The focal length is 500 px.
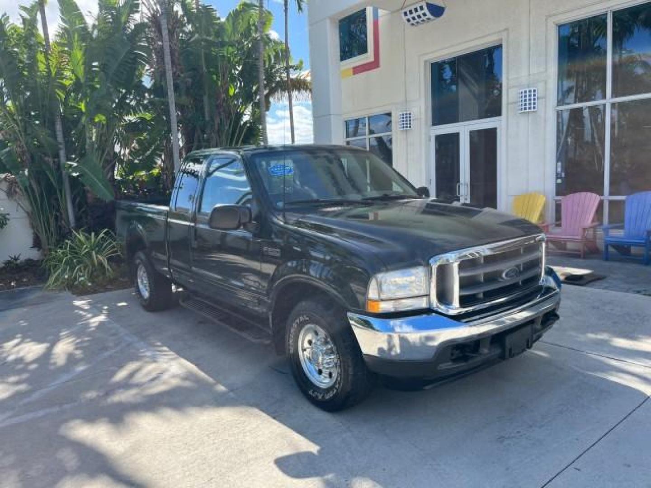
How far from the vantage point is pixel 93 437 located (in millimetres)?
3582

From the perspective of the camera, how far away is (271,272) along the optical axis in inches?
160

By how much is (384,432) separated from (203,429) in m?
1.30

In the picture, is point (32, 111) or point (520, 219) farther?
point (32, 111)

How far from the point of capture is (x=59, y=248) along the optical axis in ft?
31.4

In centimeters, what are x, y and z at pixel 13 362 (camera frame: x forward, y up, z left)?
(519, -122, 321)

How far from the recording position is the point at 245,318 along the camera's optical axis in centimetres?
471

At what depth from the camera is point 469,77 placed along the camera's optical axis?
10508 millimetres

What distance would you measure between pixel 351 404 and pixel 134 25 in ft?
30.7

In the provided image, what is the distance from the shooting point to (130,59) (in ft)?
31.2

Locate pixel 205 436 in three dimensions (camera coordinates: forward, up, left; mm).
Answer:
(3508, -1342, 835)

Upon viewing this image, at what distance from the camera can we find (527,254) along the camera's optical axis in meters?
3.79

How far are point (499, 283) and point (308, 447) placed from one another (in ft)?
5.58

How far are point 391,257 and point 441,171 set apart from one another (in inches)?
338

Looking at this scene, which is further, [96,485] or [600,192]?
[600,192]

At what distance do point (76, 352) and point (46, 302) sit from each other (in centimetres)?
287

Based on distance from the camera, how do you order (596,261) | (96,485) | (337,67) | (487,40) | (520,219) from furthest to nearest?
(337,67) > (487,40) > (596,261) > (520,219) > (96,485)

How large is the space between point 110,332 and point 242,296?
2.40m

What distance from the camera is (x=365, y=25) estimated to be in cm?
1231

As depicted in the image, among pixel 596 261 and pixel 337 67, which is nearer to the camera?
pixel 596 261

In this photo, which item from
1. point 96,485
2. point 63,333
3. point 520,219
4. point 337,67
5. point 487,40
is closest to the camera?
point 96,485

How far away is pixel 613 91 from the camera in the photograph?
8547mm

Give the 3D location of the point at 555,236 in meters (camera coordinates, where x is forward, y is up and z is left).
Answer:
(8.52, 0.13, -3.88)
